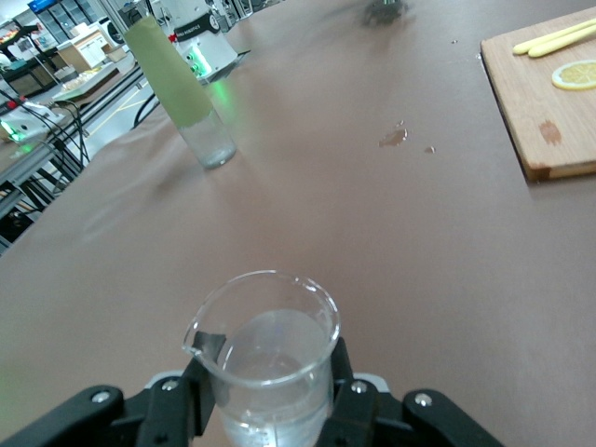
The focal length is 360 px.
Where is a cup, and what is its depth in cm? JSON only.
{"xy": [264, 332], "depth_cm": 16.2}
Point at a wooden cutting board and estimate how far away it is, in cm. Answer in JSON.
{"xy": [551, 120], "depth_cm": 36.6}
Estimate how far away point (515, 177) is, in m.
0.353
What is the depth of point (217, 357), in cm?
14.7
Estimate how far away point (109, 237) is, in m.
0.585
